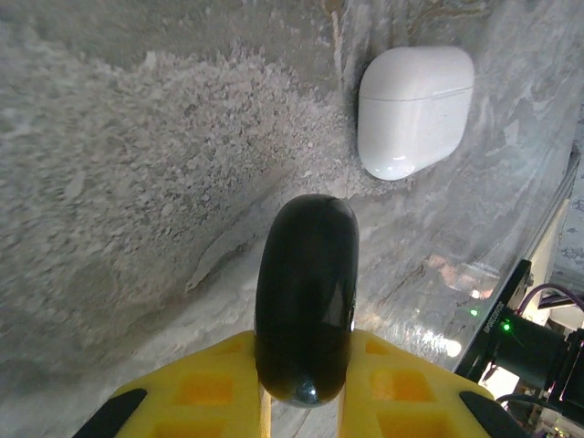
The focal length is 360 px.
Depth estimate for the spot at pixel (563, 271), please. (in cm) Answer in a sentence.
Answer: It's about 61.5 cm away.
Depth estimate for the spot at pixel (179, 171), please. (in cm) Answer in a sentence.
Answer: It's about 8.8 cm away.
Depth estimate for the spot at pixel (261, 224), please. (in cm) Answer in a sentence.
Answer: It's about 11.2 cm away.
